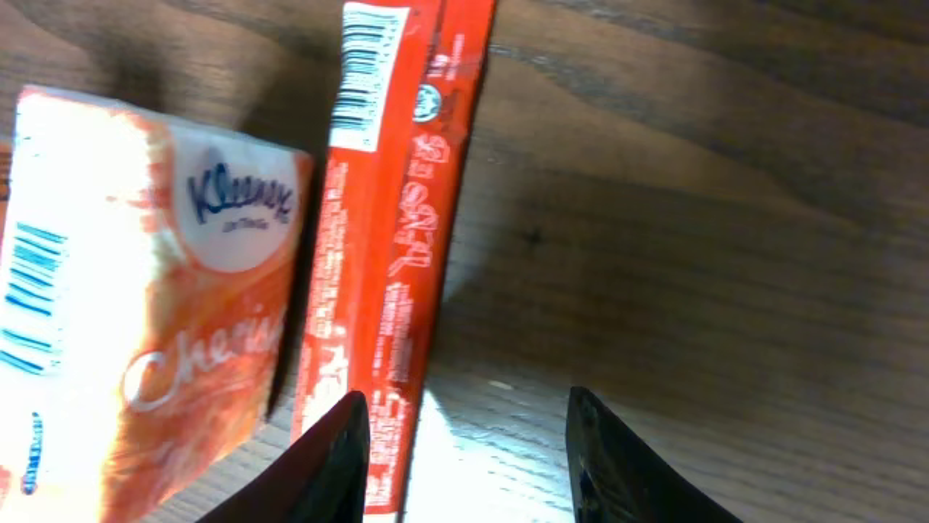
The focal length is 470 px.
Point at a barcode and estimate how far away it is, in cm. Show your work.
Pixel: (31, 326)
Opposite edges: (27, 370), (37, 228)
Apparent span = sqrt((37 - 27)^2 + (370 - 228)^2) = 142 px
Real span: about 2.2 cm
Distance from the camera = focal length * real span / apparent span = 470 * 2.2 / 142 = 7.3 cm
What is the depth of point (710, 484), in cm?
10.2
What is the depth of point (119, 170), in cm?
6.7
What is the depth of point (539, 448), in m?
0.109
